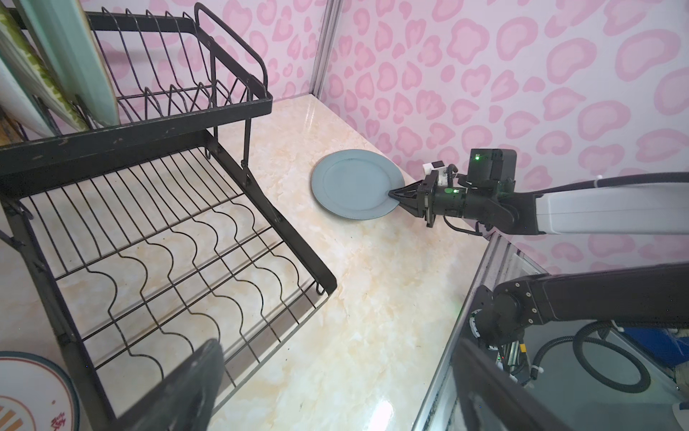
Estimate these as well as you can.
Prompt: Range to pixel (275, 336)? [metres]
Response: 0.367m

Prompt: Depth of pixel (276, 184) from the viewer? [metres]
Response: 0.547m

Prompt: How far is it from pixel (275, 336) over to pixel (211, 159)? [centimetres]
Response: 37.4cm

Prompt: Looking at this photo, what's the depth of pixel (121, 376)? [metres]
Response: 0.288m

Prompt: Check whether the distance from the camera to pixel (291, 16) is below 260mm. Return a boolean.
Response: false

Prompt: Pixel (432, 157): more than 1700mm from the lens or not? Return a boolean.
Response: false

